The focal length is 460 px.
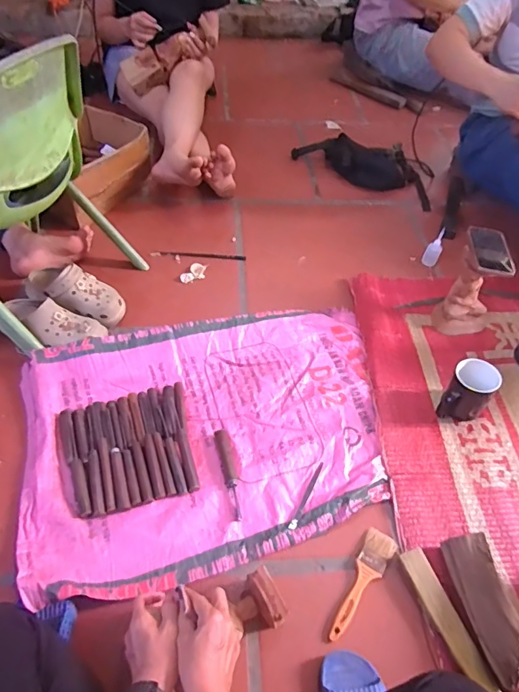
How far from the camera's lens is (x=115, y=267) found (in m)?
1.168

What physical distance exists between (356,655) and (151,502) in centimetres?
38.2

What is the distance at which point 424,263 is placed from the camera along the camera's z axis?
123.2 cm

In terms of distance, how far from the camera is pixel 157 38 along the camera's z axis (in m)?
1.488

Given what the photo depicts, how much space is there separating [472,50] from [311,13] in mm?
1437

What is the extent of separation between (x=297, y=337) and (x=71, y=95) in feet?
2.049

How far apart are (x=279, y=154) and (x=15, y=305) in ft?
3.326

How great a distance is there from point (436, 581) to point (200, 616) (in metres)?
0.366

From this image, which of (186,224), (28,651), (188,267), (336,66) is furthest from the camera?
(336,66)

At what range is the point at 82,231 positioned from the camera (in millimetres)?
1131

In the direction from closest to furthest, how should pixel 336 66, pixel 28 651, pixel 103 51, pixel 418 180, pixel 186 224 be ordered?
pixel 28 651 < pixel 186 224 < pixel 418 180 < pixel 103 51 < pixel 336 66

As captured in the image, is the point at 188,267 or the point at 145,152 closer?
the point at 188,267

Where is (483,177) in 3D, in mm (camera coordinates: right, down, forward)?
(627, -468, 1337)

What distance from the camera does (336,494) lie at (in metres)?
0.777

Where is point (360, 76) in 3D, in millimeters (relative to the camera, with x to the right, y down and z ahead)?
(410, -1093, 1964)

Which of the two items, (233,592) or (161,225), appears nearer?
(233,592)

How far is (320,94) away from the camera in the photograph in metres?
1.903

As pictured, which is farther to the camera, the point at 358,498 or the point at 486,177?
the point at 486,177

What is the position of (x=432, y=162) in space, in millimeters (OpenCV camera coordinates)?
(565, -593, 1555)

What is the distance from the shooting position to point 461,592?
2.155 ft

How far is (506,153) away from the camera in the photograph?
1258mm

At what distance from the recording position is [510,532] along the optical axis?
762 millimetres

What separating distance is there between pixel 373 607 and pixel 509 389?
0.543 meters
